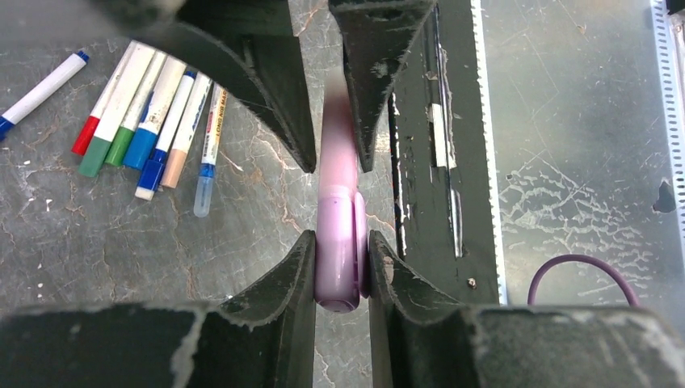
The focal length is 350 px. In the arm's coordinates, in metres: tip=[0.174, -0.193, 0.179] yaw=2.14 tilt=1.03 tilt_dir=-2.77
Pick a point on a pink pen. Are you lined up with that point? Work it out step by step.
Pink pen: at (341, 284)
Going straight down, the gripper lands at: (343, 238)
Offset right in the picture ≈ -0.009 m
Offset up in the picture ≈ -0.016 m
Picture right, in the arm's axes = (cos(yaw), sin(yaw)) = (cos(2.14), sin(2.14)) = (-0.539, 0.842)
Picture up, in the arm's axes = (-sin(yaw), cos(yaw)) = (-0.842, -0.539)
Move = offset right × picture right + offset up × picture up = -0.009 × (-0.539, 0.842) + (-0.016) × (-0.842, -0.539) = (0.018, 0.001) m
Target = tip + move = (0.174, -0.193) + (0.018, 0.001) = (0.192, -0.192) m
Distance to move = √(0.018² + 0.001²) = 0.018 m
Lined up (within 0.02 m)? 0.018 < 0.02, so yes
